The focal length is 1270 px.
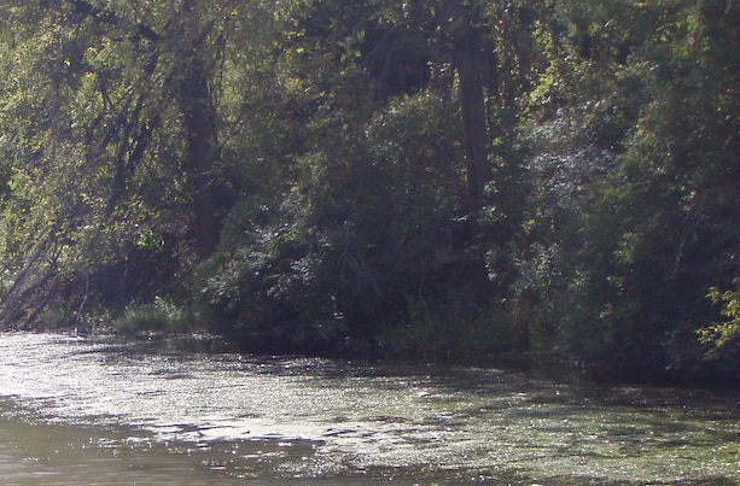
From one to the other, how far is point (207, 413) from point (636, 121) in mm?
6382

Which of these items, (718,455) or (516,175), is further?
(516,175)

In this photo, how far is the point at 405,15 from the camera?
70.6ft

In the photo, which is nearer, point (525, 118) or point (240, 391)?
point (240, 391)

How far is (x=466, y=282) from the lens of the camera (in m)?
20.1

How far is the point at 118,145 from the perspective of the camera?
23.2 meters

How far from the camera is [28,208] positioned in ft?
83.8

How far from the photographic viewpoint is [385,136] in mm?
20605

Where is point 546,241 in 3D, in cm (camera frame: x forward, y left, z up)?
(1718, -238, 2)

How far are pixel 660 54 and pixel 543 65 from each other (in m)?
6.51

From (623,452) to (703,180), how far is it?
4.44m

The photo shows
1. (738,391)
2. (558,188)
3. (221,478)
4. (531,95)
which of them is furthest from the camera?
(531,95)

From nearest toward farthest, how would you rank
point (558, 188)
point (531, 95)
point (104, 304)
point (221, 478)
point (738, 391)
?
point (221, 478), point (738, 391), point (558, 188), point (531, 95), point (104, 304)

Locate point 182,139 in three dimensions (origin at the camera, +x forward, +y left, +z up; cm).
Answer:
(2464, 363, 201)

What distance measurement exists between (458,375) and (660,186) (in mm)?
3617

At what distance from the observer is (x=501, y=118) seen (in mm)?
20387

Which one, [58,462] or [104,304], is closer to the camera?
[58,462]

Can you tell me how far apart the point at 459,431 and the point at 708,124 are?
455 cm

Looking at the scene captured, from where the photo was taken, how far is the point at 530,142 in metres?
18.6

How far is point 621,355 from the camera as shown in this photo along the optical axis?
49.2 ft

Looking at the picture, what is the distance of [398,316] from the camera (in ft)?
66.6

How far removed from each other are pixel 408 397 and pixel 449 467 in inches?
162

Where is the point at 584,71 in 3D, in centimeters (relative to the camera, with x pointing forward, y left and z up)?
(1853, -315, 251)
